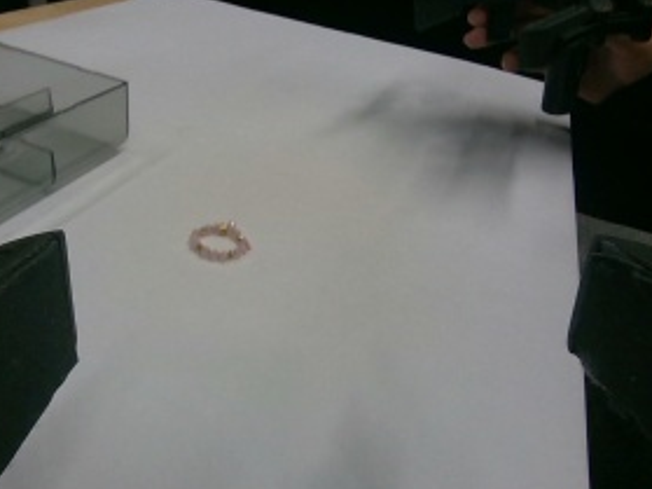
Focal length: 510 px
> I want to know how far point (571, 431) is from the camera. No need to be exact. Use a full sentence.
The camera is separated from point (571, 431) by 21 centimeters.
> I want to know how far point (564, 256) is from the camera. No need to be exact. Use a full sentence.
The camera is separated from point (564, 256) by 30 centimeters.
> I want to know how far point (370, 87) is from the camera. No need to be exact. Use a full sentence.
The camera is separated from point (370, 87) by 46 centimeters.
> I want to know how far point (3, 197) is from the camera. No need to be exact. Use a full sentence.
The camera is separated from point (3, 197) by 23 centimeters.
